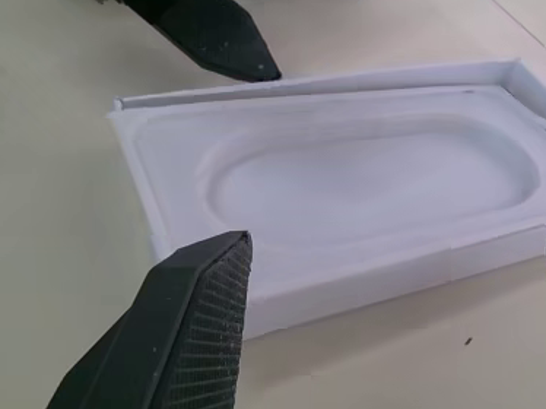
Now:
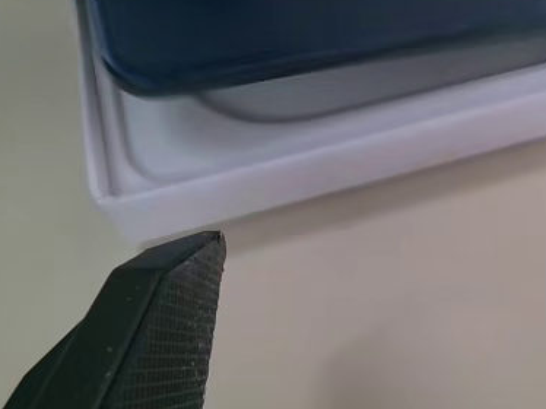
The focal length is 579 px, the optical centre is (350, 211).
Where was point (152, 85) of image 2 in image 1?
moved
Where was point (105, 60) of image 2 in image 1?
moved
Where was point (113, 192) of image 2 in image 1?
moved
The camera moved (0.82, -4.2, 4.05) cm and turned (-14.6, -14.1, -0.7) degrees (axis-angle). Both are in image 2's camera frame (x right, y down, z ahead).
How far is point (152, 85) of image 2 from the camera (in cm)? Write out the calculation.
Match in image 1: it moved, so can't triangulate
Depth ≈ 13.0 cm
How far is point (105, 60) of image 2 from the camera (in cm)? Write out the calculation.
Match in image 1: it moved, so can't triangulate
Depth ≈ 12.9 cm
